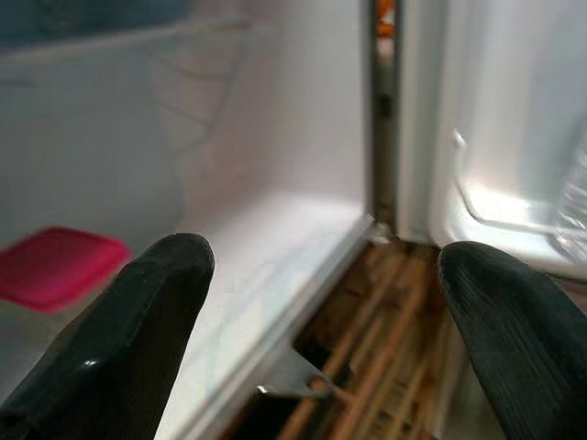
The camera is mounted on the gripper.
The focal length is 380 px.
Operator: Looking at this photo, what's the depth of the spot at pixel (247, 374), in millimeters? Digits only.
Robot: 235
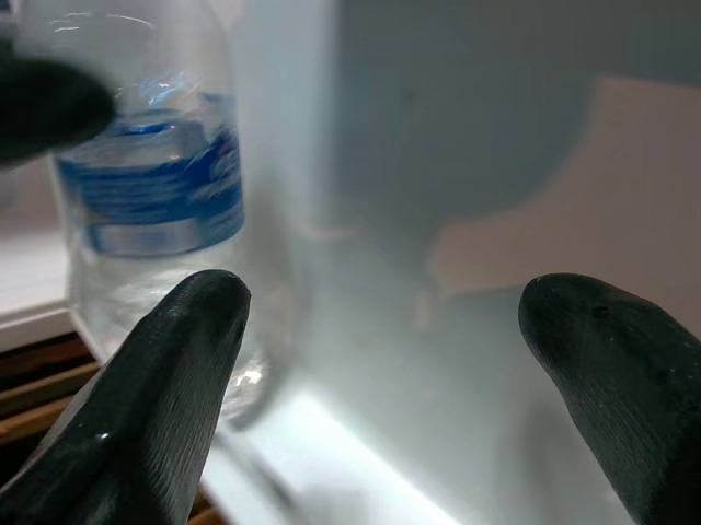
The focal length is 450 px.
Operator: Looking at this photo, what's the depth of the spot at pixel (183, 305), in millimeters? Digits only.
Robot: 76
